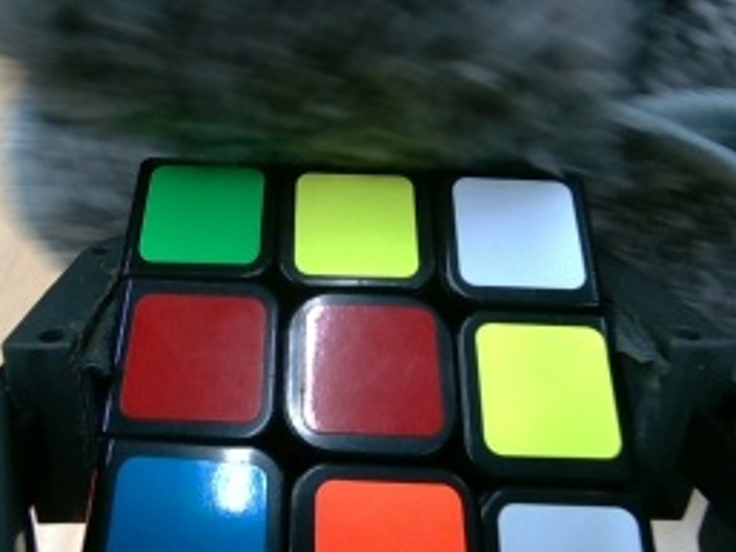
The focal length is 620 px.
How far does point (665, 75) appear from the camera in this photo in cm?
9.5

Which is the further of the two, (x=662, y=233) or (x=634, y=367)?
(x=662, y=233)

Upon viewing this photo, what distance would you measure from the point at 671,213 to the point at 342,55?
6.2 centimetres

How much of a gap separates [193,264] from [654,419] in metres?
0.06

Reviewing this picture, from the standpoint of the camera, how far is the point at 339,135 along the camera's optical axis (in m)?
0.09

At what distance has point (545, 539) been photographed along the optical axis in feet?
0.23

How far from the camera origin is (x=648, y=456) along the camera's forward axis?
0.08 metres

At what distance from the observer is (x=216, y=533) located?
0.213 feet

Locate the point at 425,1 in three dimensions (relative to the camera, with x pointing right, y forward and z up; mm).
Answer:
(7, 83, 36)

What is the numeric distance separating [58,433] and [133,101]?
5.2cm

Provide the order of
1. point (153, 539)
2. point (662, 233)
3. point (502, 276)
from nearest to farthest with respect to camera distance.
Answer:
point (153, 539) → point (502, 276) → point (662, 233)

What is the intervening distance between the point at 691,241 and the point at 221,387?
85 mm

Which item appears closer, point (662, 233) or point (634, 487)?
point (634, 487)

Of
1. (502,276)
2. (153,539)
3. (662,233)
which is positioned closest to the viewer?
(153,539)

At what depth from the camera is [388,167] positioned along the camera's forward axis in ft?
0.30

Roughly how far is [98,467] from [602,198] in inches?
3.49

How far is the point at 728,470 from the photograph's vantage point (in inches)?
2.88

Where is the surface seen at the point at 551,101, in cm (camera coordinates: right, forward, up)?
(2.6, 9.4, 2.5)

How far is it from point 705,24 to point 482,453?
66mm

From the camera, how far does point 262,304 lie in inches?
3.16

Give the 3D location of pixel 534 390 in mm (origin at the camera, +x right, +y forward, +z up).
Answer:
(20, 78, -14)

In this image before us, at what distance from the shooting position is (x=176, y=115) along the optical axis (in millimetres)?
89

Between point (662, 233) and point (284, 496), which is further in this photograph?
point (662, 233)
